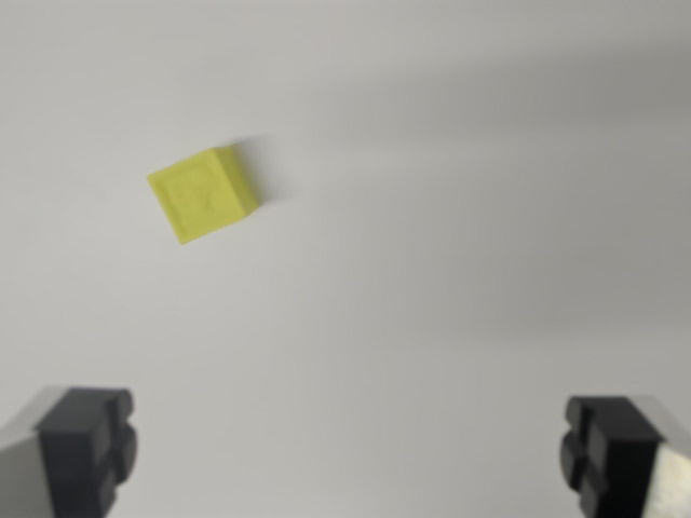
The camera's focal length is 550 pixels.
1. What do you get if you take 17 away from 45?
28
2. how far is the spot at (633, 36) from the spot at (326, 48) in real life
23 centimetres
3. camera to the yellow cube @ (202, 193) distance pls
39 centimetres
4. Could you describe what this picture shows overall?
A single yellow-green block sits on a plain, pale grey surface, left of centre and towards the top. Two dark gripper fingers poke in at the bottom corners, and soft shadows fall across the right side.
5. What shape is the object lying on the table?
It looks like a cube, with a square face pointing up.
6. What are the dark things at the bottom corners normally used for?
They look like gripper fingers, which are normally used to grasp and hold objects.
7. What's the distance between the spot at (599, 375) and the spot at (644, 67)?
25 centimetres
8. Determine the distance from the yellow cube @ (202, 193) to the white table @ (454, 281).
21 centimetres
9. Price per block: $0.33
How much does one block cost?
$0.33 per block
